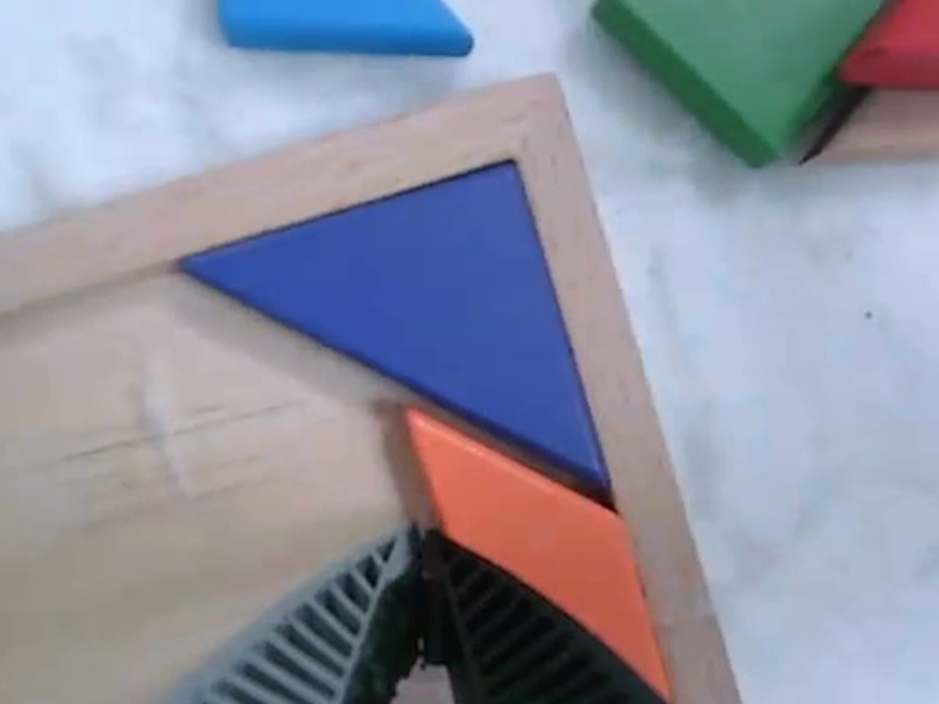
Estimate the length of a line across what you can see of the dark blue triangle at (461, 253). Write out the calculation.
Physical size ≈ 3.5 cm
Opposite edges: (394, 379), (511, 162)
Apparent size = √((511 − 394)² + (379 − 162)²) = 247 px
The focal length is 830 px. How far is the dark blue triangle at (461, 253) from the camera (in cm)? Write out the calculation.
Distance = focal length × physical size / apparent size = 830 × 3.5 / 247 = 11.8 cm
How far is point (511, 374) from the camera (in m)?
0.119
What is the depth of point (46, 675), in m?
0.119
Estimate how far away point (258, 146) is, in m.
0.120
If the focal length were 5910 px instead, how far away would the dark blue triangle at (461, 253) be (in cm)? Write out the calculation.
Distance = focal length × physical size / apparent size = 5910 × 3.5 / 247 = 83.7 cm
